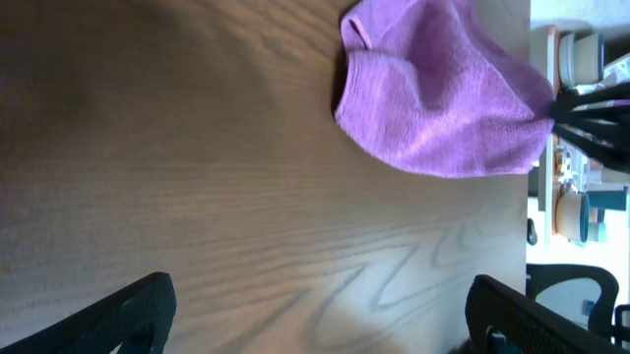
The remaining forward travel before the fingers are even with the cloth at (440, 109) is 23 centimeters.
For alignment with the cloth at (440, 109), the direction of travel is right.
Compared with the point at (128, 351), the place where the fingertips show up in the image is higher.
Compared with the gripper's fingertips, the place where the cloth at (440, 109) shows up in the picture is higher.
